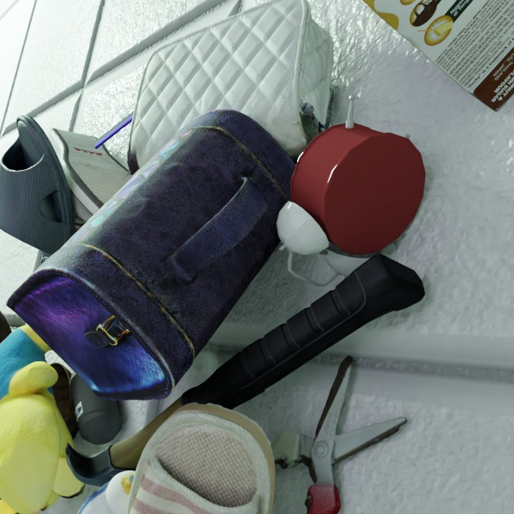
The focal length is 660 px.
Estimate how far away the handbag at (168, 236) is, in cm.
51.4
